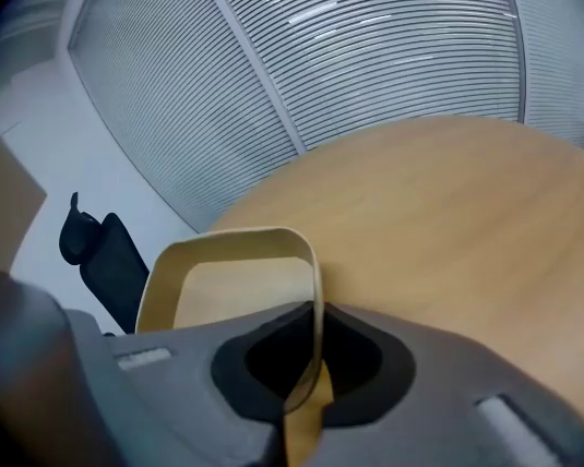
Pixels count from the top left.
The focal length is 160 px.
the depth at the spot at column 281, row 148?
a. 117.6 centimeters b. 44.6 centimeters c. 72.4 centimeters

c

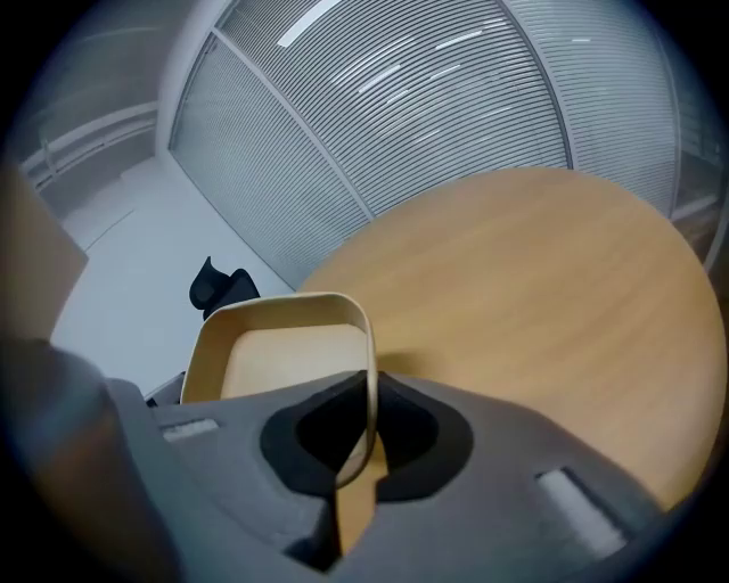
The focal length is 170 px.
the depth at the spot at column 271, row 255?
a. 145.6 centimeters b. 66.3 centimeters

a

